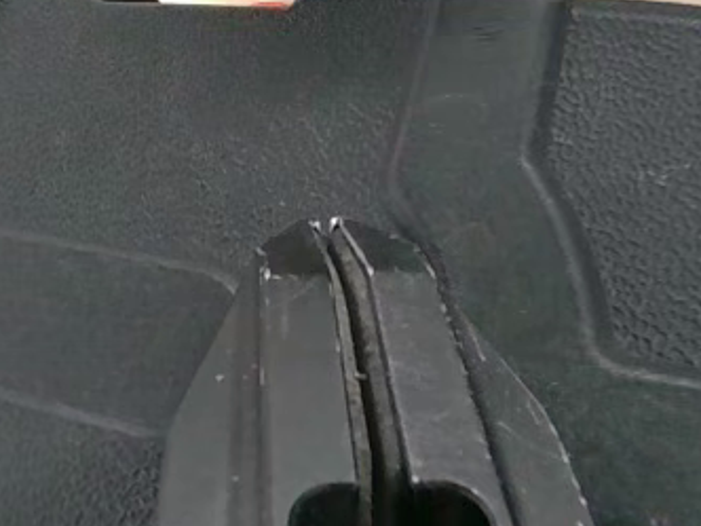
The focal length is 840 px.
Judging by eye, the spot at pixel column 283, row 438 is 6.3 centimetres from the camera.
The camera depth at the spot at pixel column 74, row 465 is 9.9 centimetres.
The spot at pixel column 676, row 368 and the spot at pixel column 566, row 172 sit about 2.9 centimetres from each other.
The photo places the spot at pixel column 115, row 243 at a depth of 11.7 centimetres.
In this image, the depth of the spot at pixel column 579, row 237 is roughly 11.0 centimetres.
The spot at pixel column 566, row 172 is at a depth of 11.5 centimetres.
